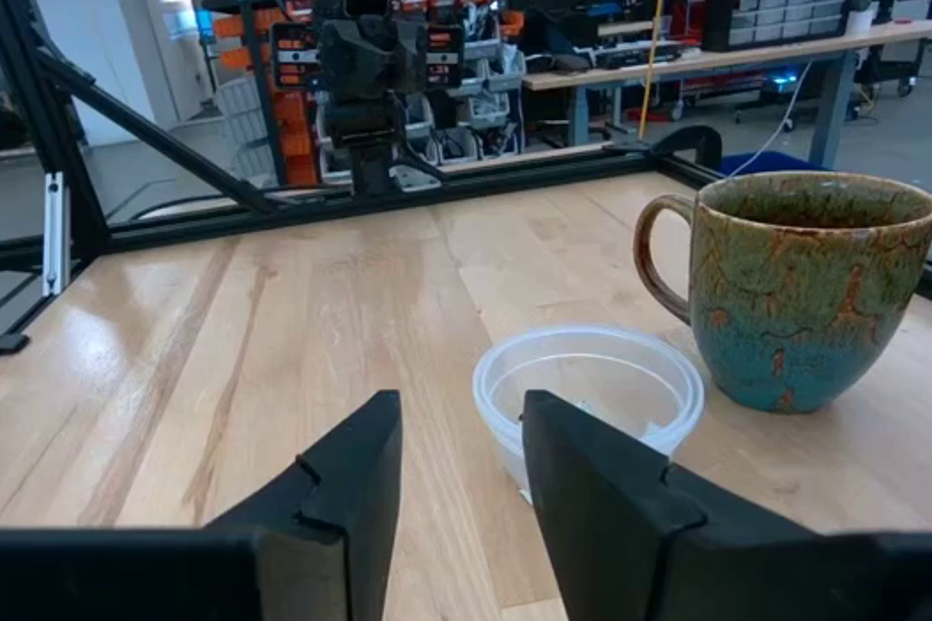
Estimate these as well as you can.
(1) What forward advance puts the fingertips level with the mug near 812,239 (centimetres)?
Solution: It's 14.6 centimetres.
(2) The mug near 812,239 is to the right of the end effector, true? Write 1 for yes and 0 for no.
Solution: 1
